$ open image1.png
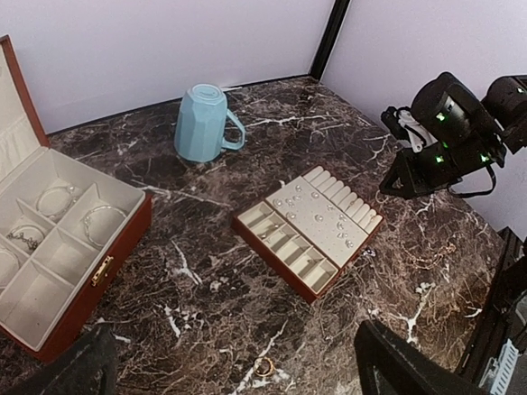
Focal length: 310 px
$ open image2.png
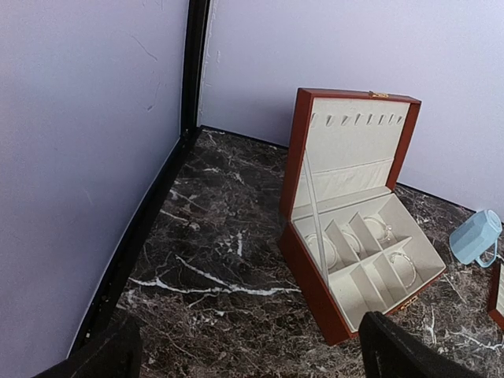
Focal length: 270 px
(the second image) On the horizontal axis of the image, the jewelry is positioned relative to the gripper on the right.
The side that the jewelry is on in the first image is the left.
